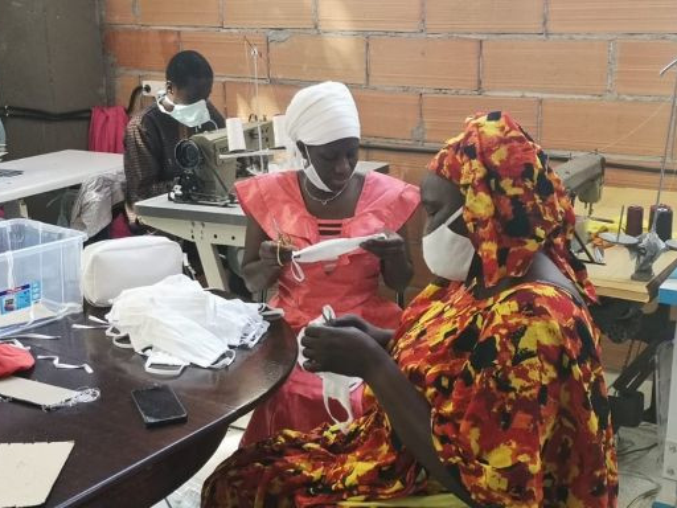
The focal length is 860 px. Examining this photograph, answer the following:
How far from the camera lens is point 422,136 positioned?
12.7ft

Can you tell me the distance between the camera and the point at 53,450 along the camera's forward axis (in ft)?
4.63

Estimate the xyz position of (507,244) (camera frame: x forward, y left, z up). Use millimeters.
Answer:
(1430, -281, 16)

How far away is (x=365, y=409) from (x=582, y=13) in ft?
7.26

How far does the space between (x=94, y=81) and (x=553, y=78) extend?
2643 mm

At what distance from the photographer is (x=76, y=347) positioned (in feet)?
6.14

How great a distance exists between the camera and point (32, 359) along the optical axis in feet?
5.81

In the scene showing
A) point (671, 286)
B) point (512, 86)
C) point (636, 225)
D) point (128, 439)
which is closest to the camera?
point (128, 439)

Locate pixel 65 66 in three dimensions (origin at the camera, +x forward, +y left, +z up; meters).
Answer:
(4.72, 1.48, 1.01)

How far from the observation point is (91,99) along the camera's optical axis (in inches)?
193

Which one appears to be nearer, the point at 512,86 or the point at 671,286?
the point at 671,286

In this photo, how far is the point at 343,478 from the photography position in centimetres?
167

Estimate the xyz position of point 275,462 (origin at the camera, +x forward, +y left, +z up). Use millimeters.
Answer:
(1775, 128, -427)

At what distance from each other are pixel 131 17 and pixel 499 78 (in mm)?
2179

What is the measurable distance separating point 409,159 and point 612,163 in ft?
3.04

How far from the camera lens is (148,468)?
143 centimetres

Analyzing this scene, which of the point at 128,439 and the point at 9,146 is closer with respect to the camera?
the point at 128,439

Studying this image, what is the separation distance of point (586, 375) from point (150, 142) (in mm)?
2785

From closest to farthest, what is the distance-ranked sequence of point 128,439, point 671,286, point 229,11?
1. point 128,439
2. point 671,286
3. point 229,11

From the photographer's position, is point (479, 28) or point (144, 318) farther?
point (479, 28)

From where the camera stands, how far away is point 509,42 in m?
3.56

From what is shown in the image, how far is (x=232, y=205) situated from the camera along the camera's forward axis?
10.3 feet

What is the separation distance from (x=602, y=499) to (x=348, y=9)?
9.73 ft
